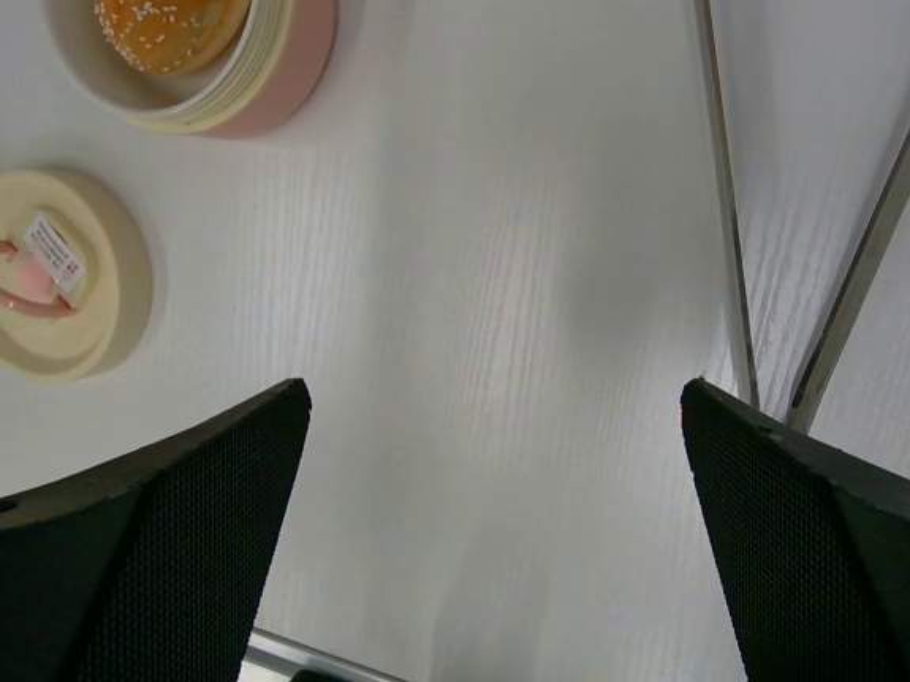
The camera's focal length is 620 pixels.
Considering only the image's vertical axis, the way the pink bowl at (293, 79) lies from the round cream lid at (60, 215) is up.
If the round cream lid at (60, 215) were picked up and set down at the pink bowl at (293, 79), it would have traveled across the image to the right.
